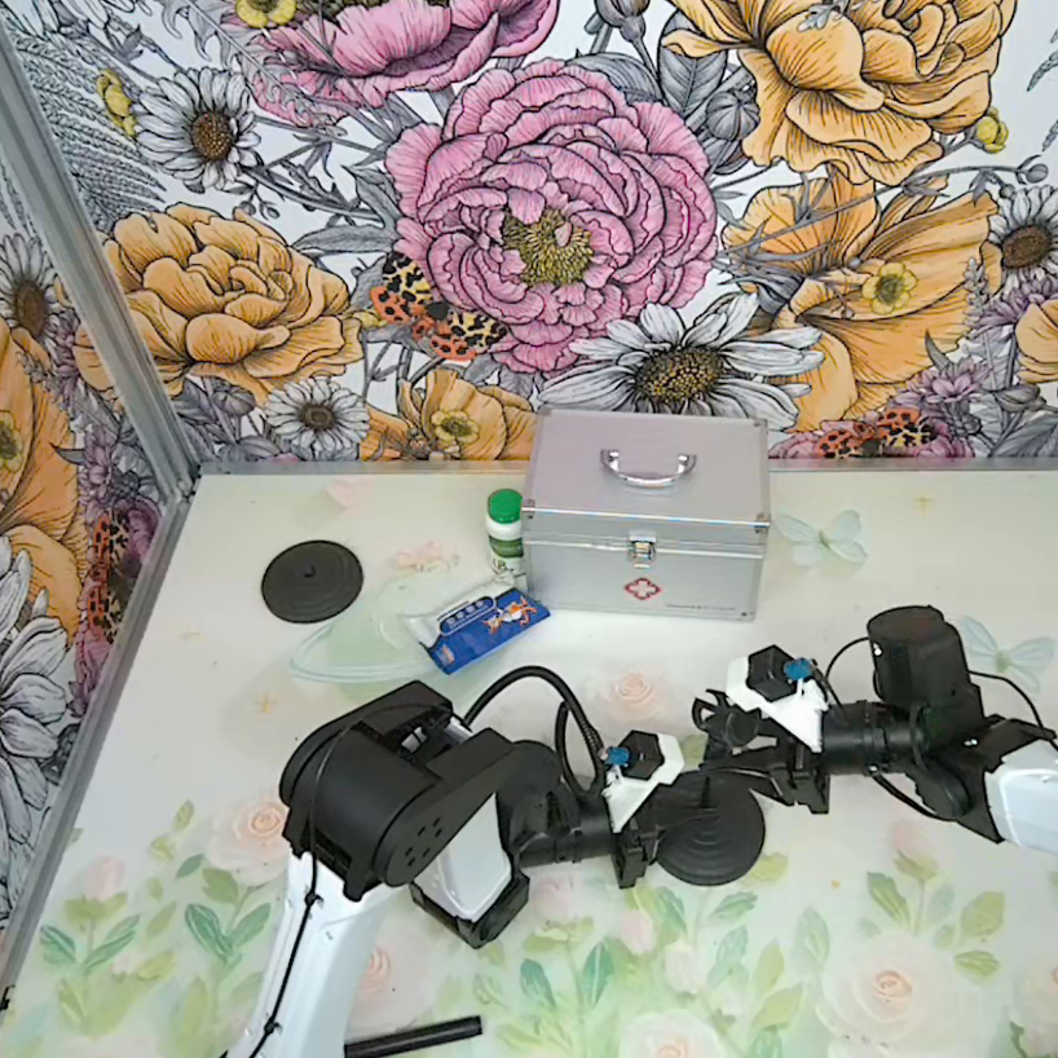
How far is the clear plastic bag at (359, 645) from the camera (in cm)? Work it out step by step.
Opposite edges: (295, 645), (423, 645)
Real size ≈ 14.5 cm
Apparent size = 423 - 295 = 128 px
Focal length ≈ 980 px
Depth = focal length · real size / apparent size = 980 · 14.5 / 128 = 111.0 cm
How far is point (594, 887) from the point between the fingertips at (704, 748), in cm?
18.1
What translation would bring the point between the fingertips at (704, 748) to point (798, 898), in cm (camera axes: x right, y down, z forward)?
9.1, 14.7, 5.7
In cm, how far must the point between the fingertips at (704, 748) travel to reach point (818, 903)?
19.2
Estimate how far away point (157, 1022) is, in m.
0.823
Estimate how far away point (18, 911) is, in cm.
93.1
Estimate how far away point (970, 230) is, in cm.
102.7
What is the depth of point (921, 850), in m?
0.920
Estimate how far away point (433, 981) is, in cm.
85.0
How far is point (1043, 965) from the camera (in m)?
0.851
